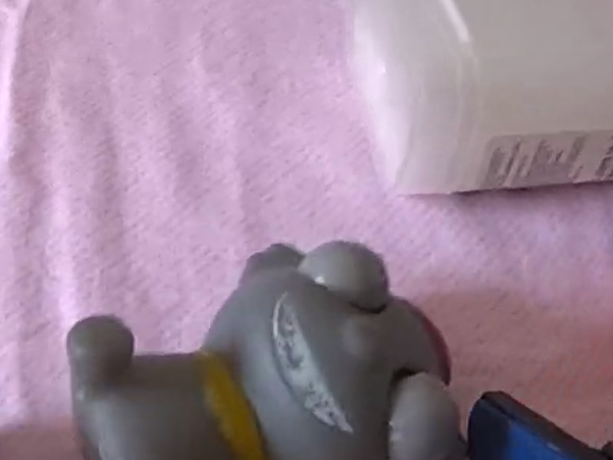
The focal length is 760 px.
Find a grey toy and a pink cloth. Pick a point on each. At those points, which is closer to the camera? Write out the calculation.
Grey toy: at (311, 396), depth ≈ 11.6 cm
Pink cloth: at (51, 83), depth ≈ 21.9 cm
Compare the depths: 11.6 < 21.9
Answer: grey toy
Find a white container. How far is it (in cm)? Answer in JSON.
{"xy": [493, 68], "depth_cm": 16.5}
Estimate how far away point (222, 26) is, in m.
0.236
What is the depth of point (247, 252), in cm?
18.4
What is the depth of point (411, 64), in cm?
17.0
